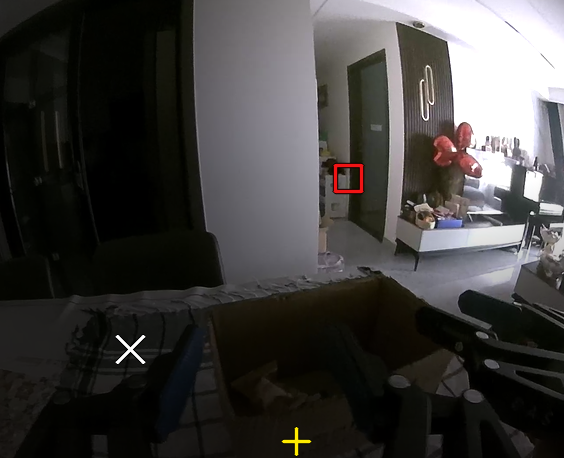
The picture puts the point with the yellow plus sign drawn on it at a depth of 174 mm.
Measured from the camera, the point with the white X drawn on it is 390 mm away.
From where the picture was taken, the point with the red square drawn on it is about 3473 mm away.
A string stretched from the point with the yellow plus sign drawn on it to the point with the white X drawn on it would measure 360 mm.
